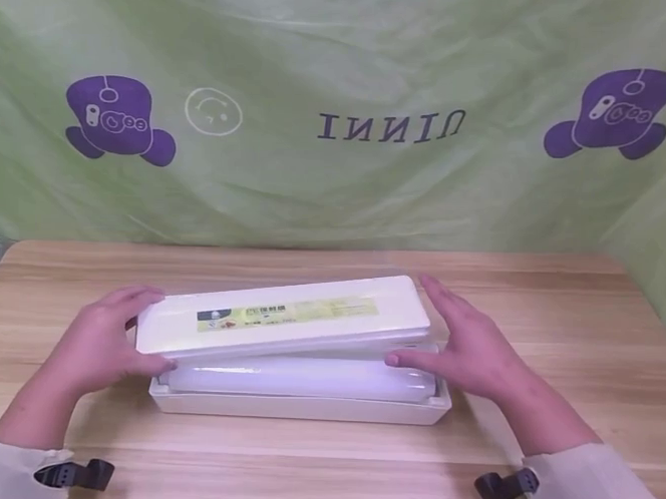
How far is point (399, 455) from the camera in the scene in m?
0.568

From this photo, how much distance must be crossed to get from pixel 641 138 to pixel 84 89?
69.3cm

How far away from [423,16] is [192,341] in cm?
44.3

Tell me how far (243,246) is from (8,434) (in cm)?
44.6

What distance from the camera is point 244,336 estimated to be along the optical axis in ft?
1.717

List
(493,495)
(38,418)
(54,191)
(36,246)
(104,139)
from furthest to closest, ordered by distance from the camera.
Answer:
(36,246) → (54,191) → (104,139) → (493,495) → (38,418)

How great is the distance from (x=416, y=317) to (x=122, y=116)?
43.8 cm

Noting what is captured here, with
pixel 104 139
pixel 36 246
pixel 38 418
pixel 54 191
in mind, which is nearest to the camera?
pixel 38 418

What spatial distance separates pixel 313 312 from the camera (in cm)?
54.4

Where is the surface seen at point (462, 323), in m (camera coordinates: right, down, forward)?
(0.135, 0.087, 0.525)

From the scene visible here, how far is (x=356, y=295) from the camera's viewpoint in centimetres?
57.3

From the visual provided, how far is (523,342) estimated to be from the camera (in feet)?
2.249

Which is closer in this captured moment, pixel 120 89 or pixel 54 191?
pixel 120 89

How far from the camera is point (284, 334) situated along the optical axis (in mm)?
530

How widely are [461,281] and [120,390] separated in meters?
0.526

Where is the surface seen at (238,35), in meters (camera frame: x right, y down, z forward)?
(-0.096, -0.242, 0.462)

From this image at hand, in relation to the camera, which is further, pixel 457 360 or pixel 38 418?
pixel 457 360

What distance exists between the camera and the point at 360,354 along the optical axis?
543 mm

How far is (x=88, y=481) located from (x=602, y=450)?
0.461 m

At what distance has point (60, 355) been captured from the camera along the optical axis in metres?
0.430

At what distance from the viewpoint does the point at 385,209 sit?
70.7cm

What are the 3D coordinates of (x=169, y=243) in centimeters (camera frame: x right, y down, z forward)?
(-27.2, -1.1, 74.9)
